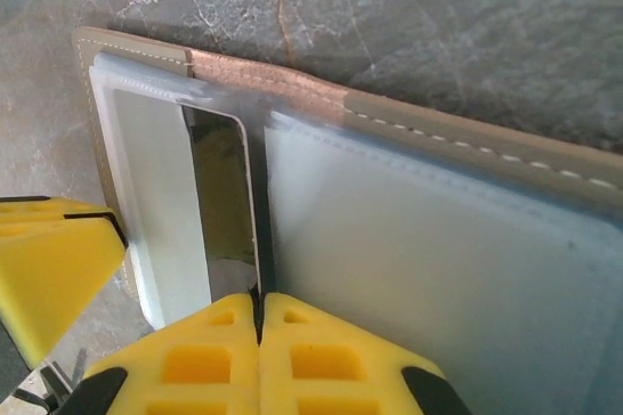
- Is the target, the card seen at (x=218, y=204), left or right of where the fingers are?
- left
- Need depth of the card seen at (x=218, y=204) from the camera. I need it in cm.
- approx. 9.9 centimeters
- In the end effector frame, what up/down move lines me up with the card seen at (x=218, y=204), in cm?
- 1.8 centimeters up
